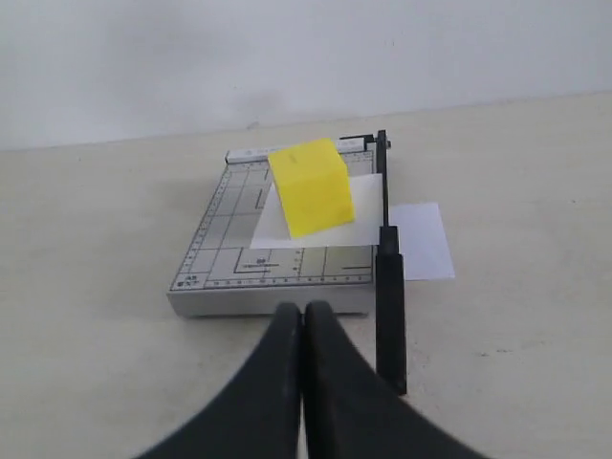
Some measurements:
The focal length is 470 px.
Q1. Depth of the spot at 176,58 from the viewer in cm?
A1. 63.6 centimetres

Q2. For the spot at 402,329 and the spot at 272,299, which is farther from the camera?
A2. The spot at 272,299

Q3. Say which is more distant from the camera: the spot at 336,192 or the spot at 436,201.
A3. The spot at 436,201

Q4. Compute the depth of the spot at 117,178 in camera coordinates. [cm]
A4. 63.8 centimetres

Q5. depth from camera for the spot at 131,120
[cm]
A5. 71.0 centimetres

Q6. Please compute the straight-line distance between the spot at 402,329 and the spot at 131,120. [cm]
A6. 56.9 centimetres

Q7. I want to know how far the spot at 336,192 is from the spot at 272,299. [cm]
A7. 10.4 centimetres

